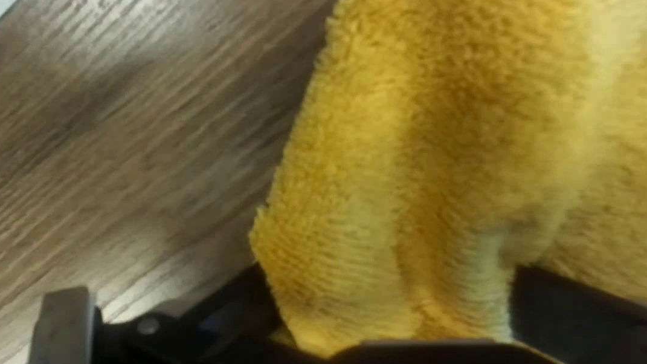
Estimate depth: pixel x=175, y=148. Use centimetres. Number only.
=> 12.7
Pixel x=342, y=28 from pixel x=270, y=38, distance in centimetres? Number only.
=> 1.9
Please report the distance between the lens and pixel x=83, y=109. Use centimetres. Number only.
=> 12.3
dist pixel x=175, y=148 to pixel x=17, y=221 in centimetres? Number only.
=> 5.7
